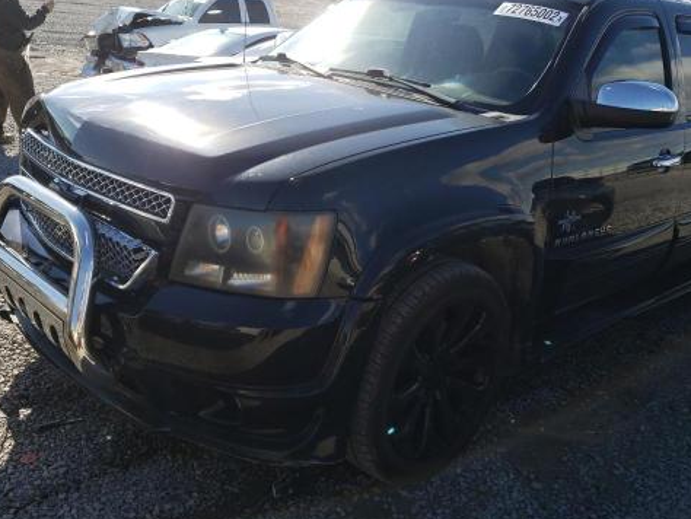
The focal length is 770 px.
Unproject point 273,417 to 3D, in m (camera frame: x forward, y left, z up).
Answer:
(2.44, 0.23, -0.50)

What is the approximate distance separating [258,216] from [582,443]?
6.36 ft

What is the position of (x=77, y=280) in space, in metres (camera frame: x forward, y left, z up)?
(2.52, 0.86, -0.07)

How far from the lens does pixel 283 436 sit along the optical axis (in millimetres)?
2488

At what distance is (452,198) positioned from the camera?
2.69 m

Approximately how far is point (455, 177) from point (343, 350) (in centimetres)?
75

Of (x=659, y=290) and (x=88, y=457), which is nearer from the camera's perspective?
(x=88, y=457)

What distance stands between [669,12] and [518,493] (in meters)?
2.65

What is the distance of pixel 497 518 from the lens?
2.85 m

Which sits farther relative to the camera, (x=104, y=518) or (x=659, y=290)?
(x=659, y=290)

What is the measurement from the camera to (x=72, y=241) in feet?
8.98

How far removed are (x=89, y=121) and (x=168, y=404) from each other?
3.60ft

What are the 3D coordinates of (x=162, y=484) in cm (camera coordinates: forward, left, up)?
(286, 67, -83)

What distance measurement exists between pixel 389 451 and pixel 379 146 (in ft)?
3.57

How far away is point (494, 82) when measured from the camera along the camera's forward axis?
3.33 m

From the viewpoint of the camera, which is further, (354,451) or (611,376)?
(611,376)

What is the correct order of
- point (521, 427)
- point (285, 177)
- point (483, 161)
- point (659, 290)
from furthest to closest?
point (659, 290) > point (521, 427) > point (483, 161) > point (285, 177)

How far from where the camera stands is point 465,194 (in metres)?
2.74

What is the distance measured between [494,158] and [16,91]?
660cm

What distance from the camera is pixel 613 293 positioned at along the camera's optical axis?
3.83 m

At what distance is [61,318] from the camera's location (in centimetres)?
256

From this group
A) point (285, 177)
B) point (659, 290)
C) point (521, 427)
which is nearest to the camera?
point (285, 177)

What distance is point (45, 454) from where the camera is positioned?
298 centimetres
